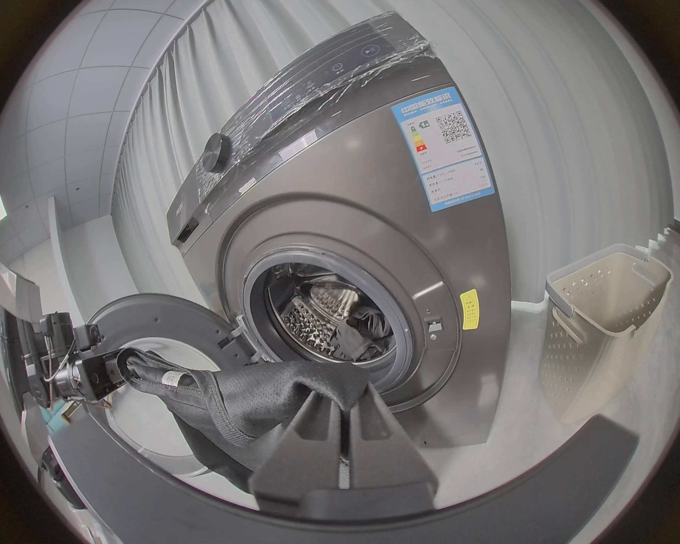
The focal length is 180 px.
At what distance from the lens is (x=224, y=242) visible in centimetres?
28.7

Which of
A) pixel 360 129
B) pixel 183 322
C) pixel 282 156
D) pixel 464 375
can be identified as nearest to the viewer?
pixel 360 129

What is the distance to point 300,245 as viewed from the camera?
0.242 metres

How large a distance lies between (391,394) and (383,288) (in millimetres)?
232

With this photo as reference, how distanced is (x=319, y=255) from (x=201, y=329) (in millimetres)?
305

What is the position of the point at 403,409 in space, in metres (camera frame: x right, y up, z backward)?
(0.125, -0.274, -0.300)

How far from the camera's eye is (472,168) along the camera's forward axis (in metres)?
0.134

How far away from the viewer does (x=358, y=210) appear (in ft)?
0.636

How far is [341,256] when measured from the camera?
229 mm

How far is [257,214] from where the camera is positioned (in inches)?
9.63

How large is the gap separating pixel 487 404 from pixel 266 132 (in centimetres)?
54.2

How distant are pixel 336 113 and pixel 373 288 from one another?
7.93 inches

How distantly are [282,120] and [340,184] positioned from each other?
0.101m

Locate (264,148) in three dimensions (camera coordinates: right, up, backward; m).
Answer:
(-0.093, 0.150, -0.188)

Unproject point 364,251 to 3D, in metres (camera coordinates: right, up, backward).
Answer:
(0.029, 0.024, -0.216)

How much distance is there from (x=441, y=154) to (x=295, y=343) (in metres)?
0.464

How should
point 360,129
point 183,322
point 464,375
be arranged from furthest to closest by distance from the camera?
point 183,322 → point 464,375 → point 360,129

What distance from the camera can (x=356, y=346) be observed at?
421mm

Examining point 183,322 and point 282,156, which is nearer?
point 282,156

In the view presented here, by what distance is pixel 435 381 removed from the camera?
0.822 ft

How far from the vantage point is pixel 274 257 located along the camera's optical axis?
0.260 meters

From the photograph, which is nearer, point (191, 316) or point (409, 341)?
point (409, 341)

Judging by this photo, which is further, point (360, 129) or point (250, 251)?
point (250, 251)
